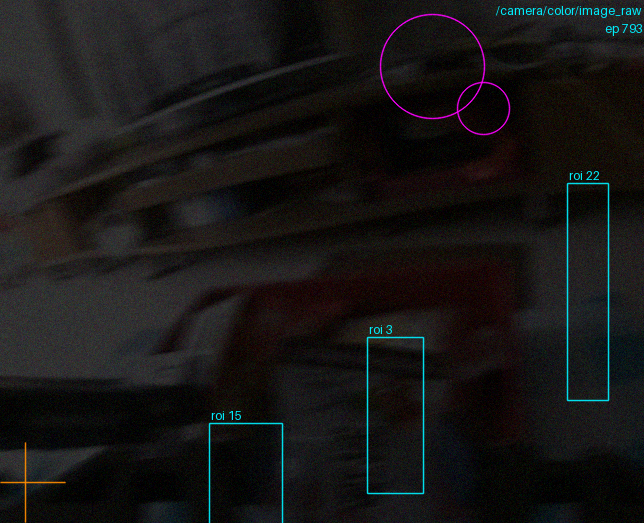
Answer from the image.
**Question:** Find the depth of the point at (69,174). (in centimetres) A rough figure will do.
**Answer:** 138 centimeters

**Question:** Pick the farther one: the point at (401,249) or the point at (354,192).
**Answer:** the point at (354,192)

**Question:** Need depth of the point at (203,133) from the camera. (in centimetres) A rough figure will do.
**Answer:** 109 centimeters

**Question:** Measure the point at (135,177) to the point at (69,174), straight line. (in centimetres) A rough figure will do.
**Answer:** 39 centimeters

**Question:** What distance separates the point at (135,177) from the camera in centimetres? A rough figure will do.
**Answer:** 121 centimeters

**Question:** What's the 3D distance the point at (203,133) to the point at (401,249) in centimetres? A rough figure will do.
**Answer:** 73 centimeters

